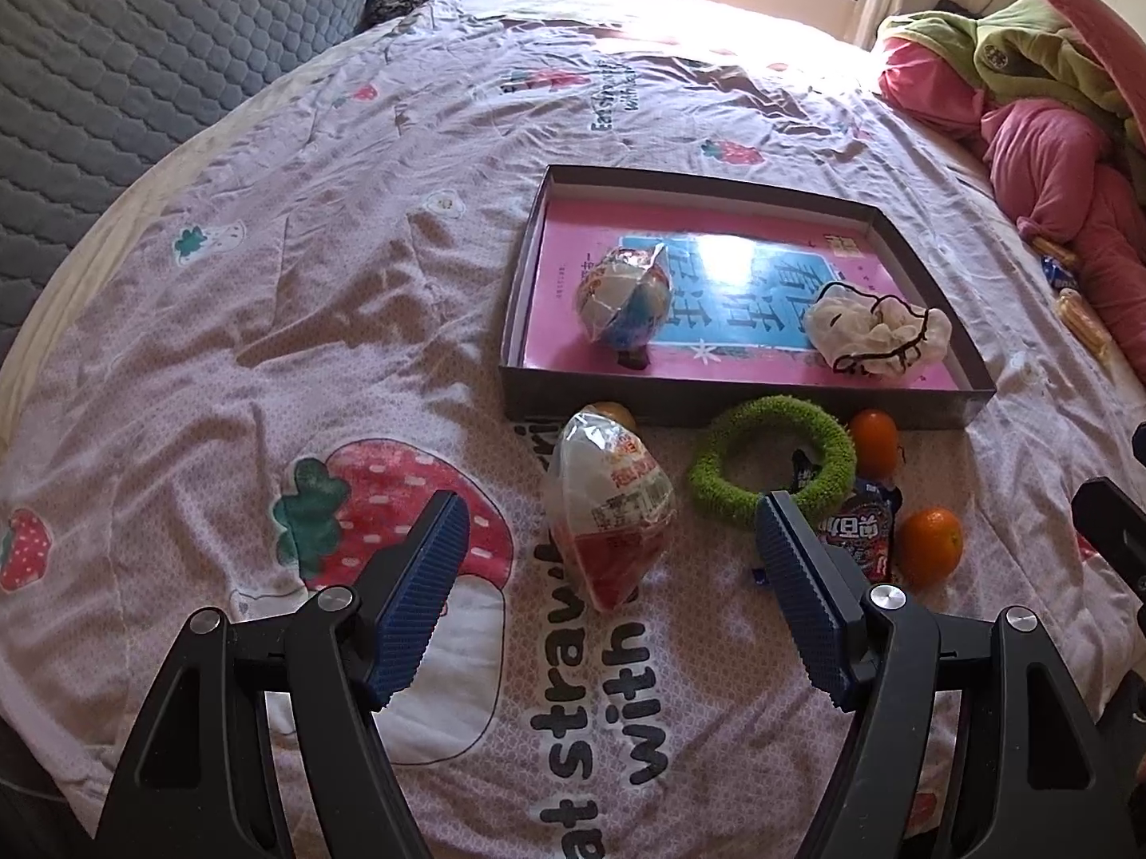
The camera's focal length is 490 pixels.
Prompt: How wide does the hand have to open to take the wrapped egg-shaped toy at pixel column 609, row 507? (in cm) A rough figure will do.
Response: Approx. 5 cm.

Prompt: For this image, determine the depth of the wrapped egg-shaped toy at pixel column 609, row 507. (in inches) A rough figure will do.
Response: Approx. 7 in.

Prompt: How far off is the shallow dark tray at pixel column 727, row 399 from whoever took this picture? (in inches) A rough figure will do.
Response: Approx. 10 in.

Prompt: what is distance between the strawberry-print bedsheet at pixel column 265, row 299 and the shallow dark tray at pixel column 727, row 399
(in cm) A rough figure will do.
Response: Approx. 31 cm.

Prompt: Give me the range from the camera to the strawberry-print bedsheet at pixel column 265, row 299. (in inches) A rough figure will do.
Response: Approx. 11 in.

